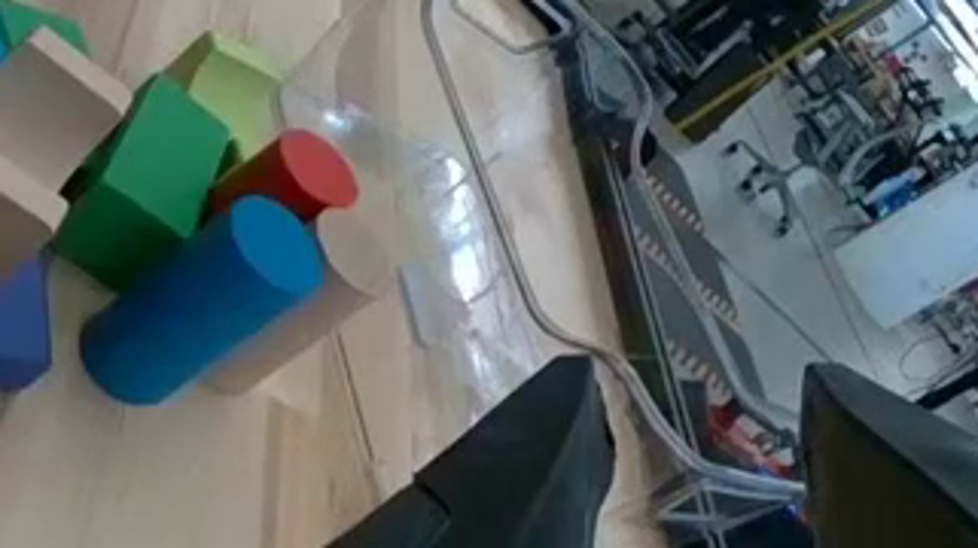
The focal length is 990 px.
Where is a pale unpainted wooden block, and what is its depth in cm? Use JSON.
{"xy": [44, 108], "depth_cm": 24.8}
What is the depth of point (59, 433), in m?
0.242
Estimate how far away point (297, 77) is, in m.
0.426
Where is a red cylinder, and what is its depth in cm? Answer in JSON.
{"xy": [297, 168], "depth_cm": 28.5}
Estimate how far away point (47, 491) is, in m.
0.230
